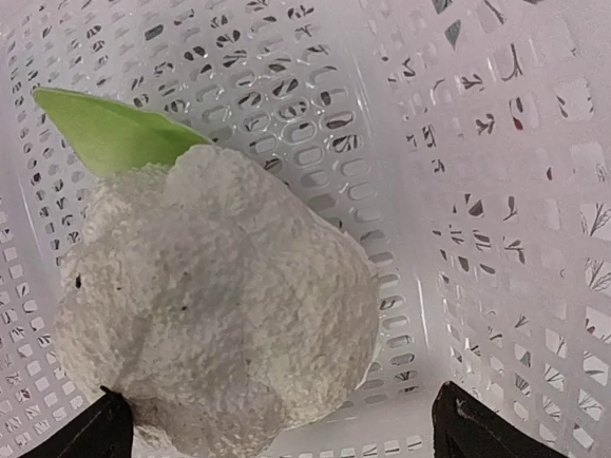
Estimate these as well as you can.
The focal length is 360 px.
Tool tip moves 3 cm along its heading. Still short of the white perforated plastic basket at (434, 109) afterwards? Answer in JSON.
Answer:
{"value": true}
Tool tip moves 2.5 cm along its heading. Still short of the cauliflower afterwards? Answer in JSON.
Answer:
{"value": false}
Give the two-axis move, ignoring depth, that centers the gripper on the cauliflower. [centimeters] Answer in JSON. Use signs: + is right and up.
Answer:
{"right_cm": -1.7, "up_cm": 2.9}
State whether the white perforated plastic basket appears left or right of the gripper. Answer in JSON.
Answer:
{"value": "right"}
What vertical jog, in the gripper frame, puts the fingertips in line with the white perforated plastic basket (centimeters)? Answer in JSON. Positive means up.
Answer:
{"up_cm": 7.5}
